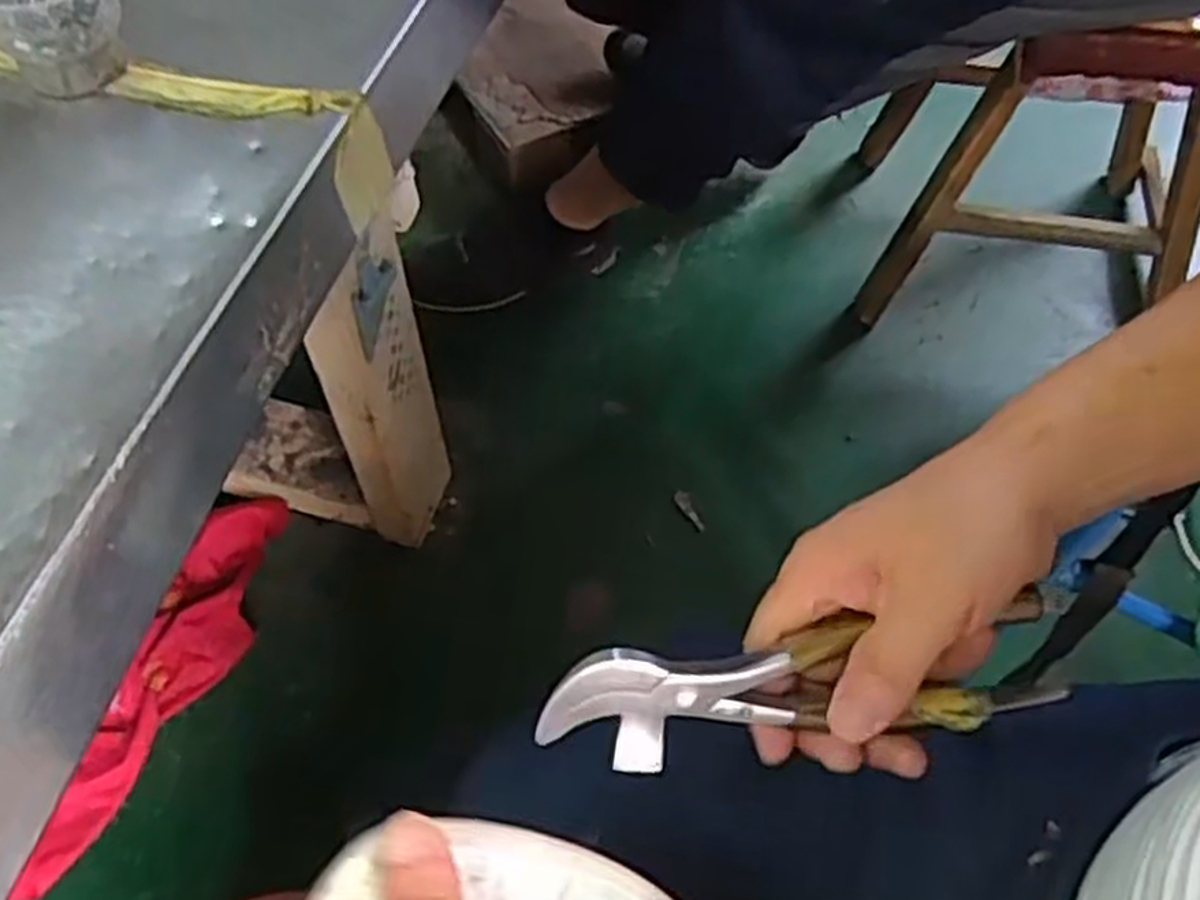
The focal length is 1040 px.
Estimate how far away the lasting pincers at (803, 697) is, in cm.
38.1
